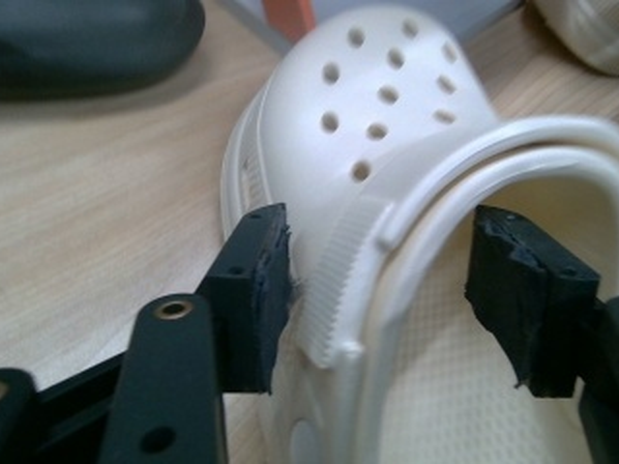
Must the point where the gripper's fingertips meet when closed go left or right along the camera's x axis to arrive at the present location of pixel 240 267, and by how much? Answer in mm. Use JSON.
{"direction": "left", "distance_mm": 30}

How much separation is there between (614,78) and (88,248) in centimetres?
35.7

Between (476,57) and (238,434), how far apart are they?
0.874 feet

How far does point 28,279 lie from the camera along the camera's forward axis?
15.6cm

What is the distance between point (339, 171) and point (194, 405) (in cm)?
8.2

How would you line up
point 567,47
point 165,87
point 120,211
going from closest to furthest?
point 120,211 → point 165,87 → point 567,47

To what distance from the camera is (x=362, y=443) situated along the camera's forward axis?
0.084 meters

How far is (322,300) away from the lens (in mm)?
88

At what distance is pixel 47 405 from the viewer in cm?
6.5

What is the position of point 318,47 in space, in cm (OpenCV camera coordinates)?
(0.3, -6.5, 14.7)

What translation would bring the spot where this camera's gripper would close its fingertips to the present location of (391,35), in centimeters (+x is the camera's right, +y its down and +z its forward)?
(1.3, -7.6, 4.6)

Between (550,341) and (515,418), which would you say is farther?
(515,418)

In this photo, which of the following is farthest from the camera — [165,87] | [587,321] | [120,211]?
[165,87]

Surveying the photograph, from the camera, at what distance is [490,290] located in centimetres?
8.9

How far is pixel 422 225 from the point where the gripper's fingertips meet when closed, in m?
0.027

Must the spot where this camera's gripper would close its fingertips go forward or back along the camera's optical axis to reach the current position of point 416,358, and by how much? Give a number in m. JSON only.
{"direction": "forward", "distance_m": 0.052}

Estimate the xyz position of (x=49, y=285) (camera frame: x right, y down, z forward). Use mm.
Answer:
(-93, 19, 156)

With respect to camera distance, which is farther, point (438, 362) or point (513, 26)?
point (513, 26)

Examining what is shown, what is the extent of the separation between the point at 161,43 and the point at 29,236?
10.3 centimetres

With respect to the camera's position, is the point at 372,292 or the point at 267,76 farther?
the point at 267,76

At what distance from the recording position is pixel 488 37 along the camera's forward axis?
0.952 ft

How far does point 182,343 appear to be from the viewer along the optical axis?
63 mm

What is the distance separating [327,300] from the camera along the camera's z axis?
8.6 centimetres

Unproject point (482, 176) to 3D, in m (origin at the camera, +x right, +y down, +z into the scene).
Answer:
(0.037, -0.012, 0.087)

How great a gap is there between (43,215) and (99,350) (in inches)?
2.38

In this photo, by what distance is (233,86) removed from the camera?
22.1 centimetres

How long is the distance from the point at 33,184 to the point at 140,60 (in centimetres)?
7.1
